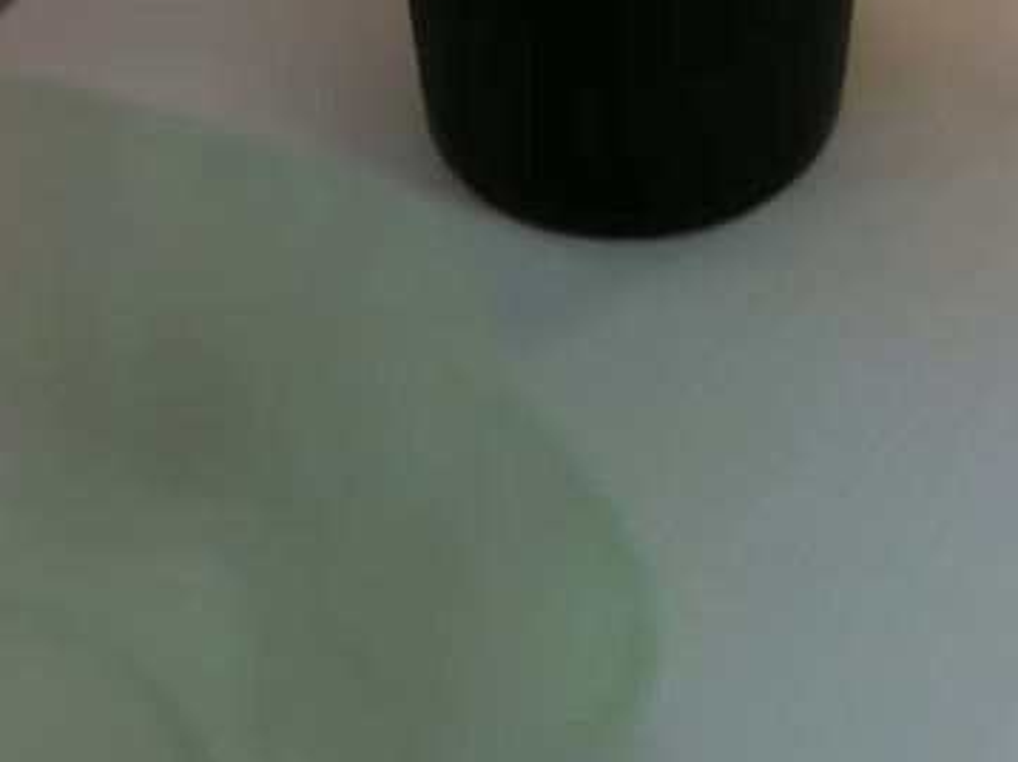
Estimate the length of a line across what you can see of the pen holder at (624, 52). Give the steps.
Physical size ≈ 7.7 cm
Edge pixels: (419, 72), (845, 72)
Size in the image = 845 - 419 = 426 px
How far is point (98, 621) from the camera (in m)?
0.279
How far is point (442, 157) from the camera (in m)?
0.330
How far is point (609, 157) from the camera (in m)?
0.300
